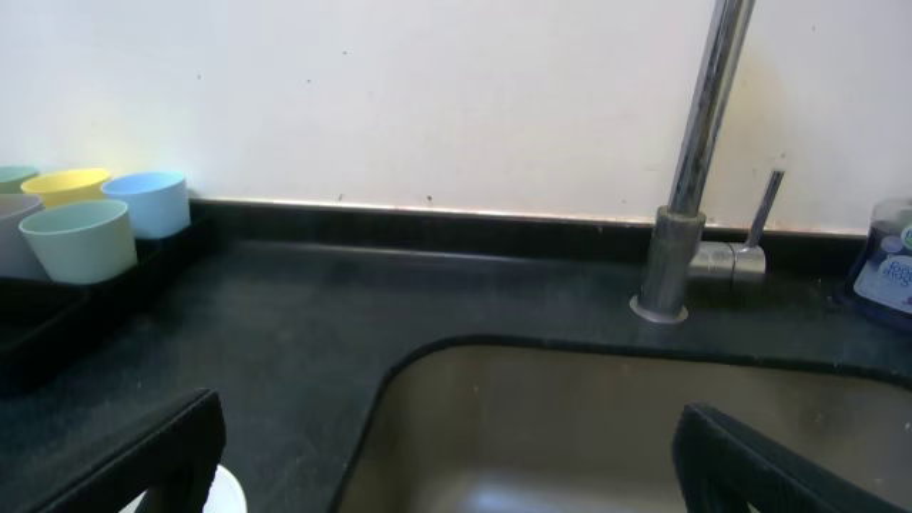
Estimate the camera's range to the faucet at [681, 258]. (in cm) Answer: 36.9
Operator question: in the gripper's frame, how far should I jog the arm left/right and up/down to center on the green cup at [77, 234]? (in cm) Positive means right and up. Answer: [-30.2, -8.1]
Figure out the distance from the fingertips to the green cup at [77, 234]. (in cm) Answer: 40.2
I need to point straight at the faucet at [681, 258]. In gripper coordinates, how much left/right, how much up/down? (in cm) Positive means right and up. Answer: [17.6, -10.0]
